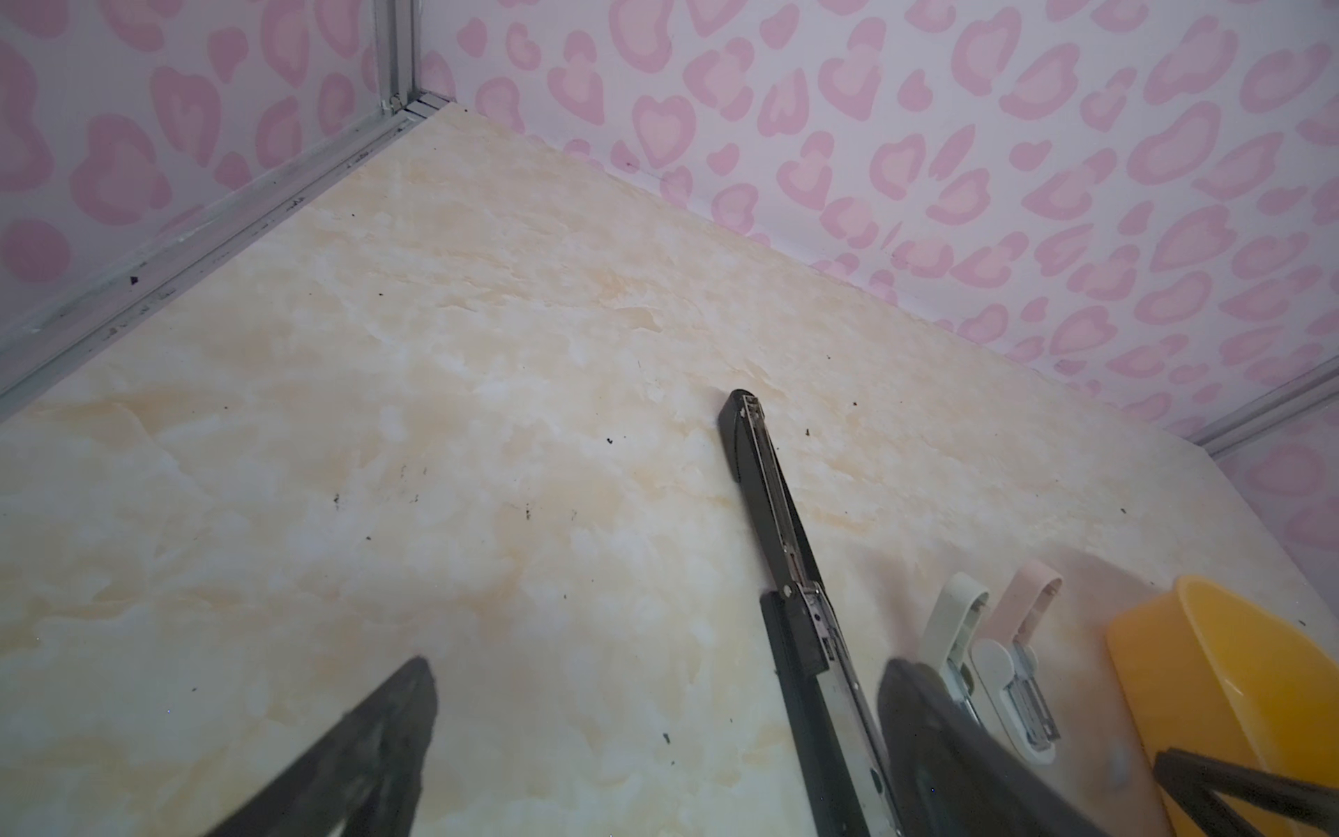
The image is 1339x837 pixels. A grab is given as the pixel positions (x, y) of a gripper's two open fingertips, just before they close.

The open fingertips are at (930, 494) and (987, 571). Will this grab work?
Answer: No

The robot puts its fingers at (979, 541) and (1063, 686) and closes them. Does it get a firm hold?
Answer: Yes

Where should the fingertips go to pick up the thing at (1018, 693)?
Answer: [[1000, 563], [1049, 661]]

